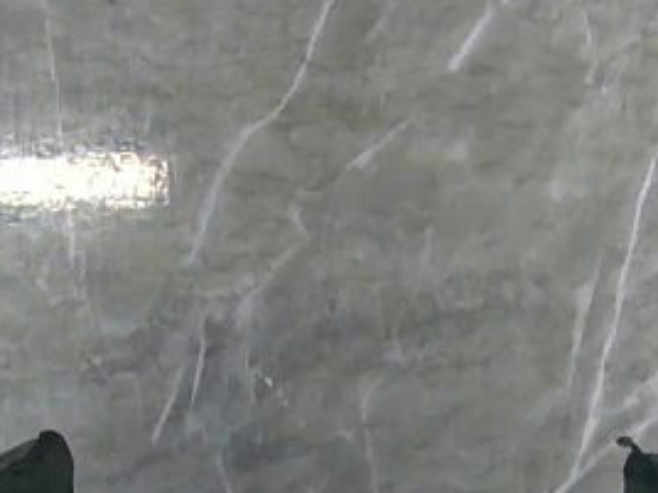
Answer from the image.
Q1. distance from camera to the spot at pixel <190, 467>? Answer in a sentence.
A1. The spot at pixel <190, 467> sits 0.295 m from the camera.

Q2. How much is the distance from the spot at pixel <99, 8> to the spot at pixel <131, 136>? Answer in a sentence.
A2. Measured in 3D, the distance from the spot at pixel <99, 8> to the spot at pixel <131, 136> is 0.038 m.

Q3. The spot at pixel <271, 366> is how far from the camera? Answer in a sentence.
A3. Measured from the camera, the spot at pixel <271, 366> is 0.301 m away.

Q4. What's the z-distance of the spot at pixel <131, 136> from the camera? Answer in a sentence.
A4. Measured from the camera, the spot at pixel <131, 136> is 0.294 m away.

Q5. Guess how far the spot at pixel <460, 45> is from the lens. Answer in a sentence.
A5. The range from the camera to the spot at pixel <460, 45> is 0.317 m.

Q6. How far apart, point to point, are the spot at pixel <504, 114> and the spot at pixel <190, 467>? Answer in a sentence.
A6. From the spot at pixel <504, 114> to the spot at pixel <190, 467> it is 0.152 m.

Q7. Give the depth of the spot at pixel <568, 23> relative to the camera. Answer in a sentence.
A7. The photo places the spot at pixel <568, 23> at a depth of 0.325 m.

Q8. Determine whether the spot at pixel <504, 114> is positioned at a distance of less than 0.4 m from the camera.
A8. yes

